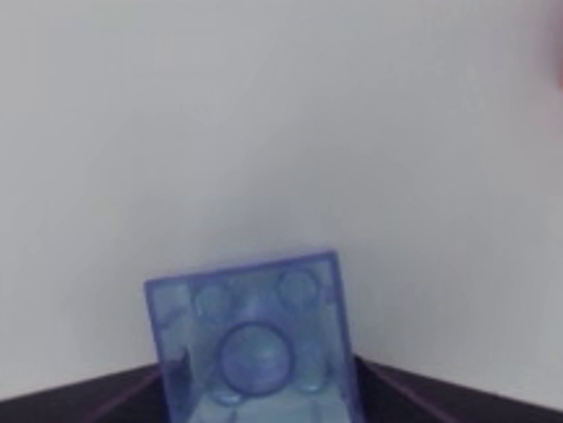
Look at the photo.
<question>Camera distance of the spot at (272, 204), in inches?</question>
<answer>About 4.5 in from the camera.</answer>
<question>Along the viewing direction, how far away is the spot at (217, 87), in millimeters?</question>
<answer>The spot at (217, 87) sits about 116 mm away.</answer>
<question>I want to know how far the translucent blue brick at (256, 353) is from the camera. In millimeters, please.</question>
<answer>Maybe 119 mm.</answer>
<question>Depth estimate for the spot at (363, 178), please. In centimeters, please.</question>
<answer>It's about 11.4 cm away.</answer>
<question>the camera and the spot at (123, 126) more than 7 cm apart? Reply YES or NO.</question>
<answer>YES</answer>
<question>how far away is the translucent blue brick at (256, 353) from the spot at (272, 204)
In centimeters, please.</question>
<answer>Around 3.1 cm.</answer>
